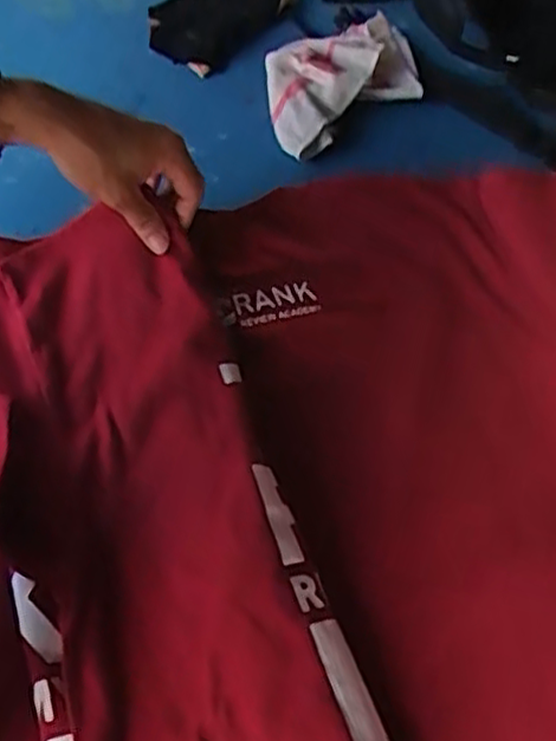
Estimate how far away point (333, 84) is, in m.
0.74
